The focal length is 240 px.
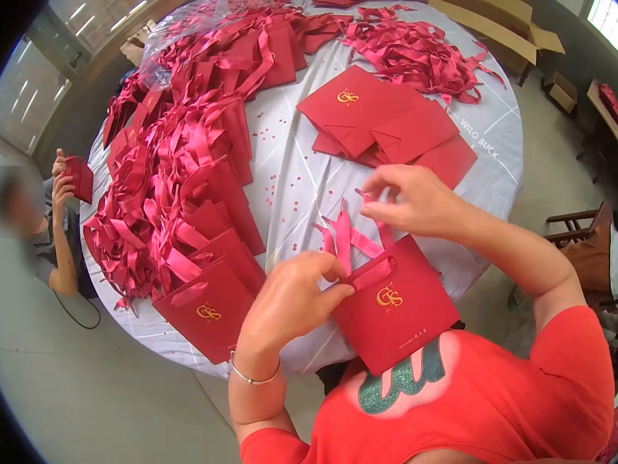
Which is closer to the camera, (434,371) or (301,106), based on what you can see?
(434,371)

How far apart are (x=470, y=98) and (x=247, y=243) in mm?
499

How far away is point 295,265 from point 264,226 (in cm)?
13.7

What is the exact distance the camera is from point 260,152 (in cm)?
38.6

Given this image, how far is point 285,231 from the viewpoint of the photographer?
0.340 m

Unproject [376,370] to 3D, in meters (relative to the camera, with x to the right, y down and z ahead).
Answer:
(0.084, 0.180, 0.262)

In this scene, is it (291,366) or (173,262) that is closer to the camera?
(173,262)

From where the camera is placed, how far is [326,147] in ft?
1.162

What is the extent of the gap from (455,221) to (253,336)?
22.6 centimetres

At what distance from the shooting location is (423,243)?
306 mm

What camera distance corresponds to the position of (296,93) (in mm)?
419

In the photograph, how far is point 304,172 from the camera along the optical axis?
0.358m

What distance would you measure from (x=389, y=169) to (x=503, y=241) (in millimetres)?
157

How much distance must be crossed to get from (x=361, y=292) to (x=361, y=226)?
97 mm

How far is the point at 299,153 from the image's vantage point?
37.3 centimetres

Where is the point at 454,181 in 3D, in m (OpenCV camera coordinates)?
(0.219, -0.078, 0.307)

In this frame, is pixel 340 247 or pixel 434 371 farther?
pixel 340 247

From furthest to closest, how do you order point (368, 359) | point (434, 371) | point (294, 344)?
1. point (294, 344)
2. point (368, 359)
3. point (434, 371)

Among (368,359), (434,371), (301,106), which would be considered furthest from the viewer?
(301,106)

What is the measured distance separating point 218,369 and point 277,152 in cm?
36.3

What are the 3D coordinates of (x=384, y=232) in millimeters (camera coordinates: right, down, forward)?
(96, 0, 291)

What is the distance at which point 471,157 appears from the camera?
1.028ft

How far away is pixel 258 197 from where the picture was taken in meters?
0.360
